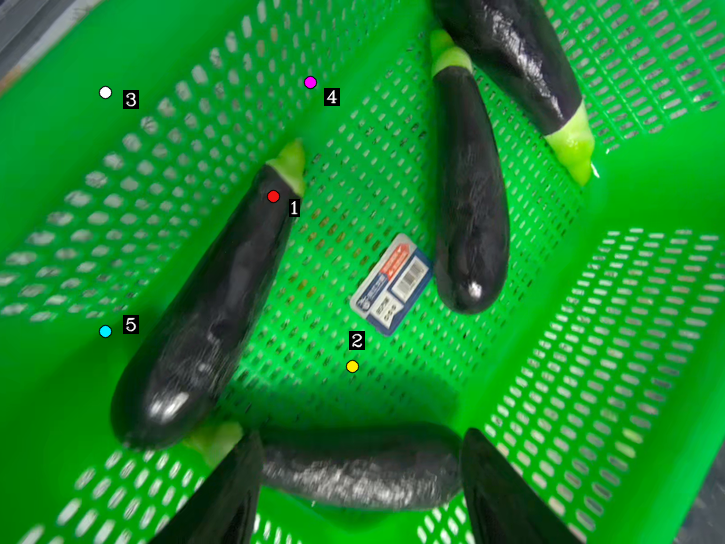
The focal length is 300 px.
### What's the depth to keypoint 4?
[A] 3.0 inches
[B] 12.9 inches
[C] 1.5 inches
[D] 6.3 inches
[D]

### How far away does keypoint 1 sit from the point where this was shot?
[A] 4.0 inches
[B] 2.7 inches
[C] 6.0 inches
[C]

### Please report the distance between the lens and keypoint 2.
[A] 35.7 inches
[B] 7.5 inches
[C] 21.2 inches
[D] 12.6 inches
[B]

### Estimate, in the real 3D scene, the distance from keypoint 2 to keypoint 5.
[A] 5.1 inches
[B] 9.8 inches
[A]

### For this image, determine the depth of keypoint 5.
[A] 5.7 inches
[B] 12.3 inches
[A]

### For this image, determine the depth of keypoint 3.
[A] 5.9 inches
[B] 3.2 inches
[B]

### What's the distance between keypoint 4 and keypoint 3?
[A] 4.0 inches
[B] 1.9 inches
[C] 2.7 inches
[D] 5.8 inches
[A]

